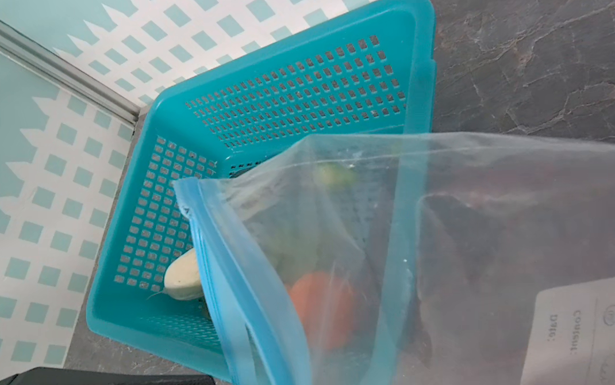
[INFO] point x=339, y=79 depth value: 35 centimetres.
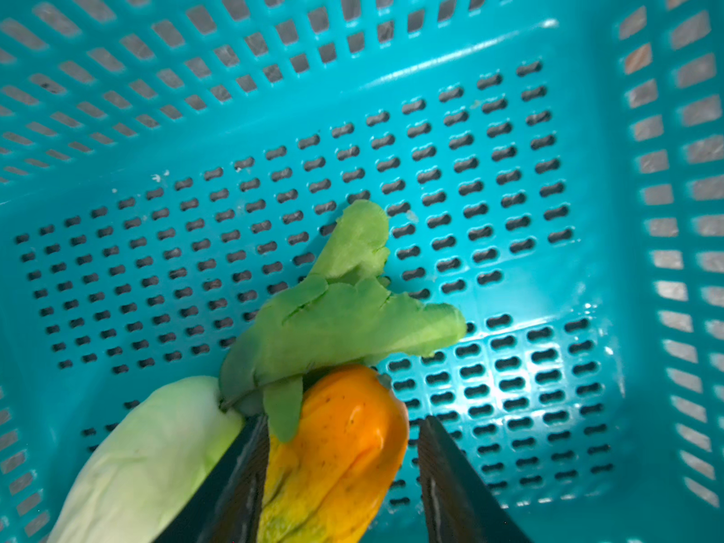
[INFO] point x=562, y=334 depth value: 14 centimetres.
